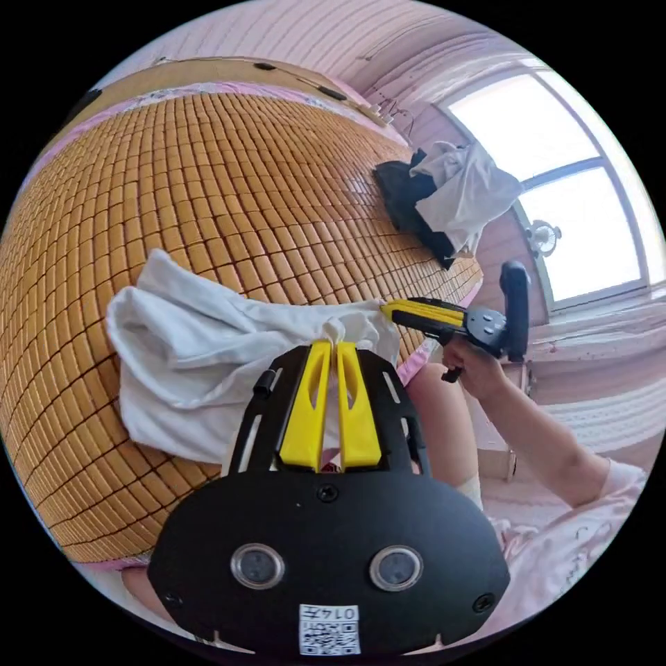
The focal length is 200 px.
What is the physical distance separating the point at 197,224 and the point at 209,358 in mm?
165

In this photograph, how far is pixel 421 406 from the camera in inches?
13.73

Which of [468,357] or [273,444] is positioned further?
[468,357]

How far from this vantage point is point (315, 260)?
0.263 meters

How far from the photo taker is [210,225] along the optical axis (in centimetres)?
18.4

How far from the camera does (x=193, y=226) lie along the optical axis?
0.565ft

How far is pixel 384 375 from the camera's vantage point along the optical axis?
93 millimetres

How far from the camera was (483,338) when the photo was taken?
0.173 metres

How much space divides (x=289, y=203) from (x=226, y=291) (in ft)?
0.602

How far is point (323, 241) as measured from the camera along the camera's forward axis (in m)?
0.279

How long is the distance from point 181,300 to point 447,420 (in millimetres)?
448

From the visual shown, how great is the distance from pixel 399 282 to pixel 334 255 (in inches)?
6.11

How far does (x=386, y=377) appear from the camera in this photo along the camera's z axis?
0.092 m

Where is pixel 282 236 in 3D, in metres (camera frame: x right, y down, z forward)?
(-0.074, -0.141, 0.239)

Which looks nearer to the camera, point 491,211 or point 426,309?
point 426,309

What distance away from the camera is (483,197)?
1.058 ft

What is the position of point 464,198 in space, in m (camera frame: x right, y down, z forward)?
(0.297, -0.328, 0.321)

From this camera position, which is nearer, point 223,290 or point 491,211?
point 223,290

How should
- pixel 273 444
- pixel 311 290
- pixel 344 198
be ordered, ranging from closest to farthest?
pixel 273 444 → pixel 311 290 → pixel 344 198

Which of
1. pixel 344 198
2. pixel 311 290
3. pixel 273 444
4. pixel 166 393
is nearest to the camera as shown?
pixel 273 444

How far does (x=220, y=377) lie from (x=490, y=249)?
5.870 ft

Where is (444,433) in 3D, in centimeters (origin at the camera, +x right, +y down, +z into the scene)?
(20.3, 17.6, 30.9)

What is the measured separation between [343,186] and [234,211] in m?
0.251
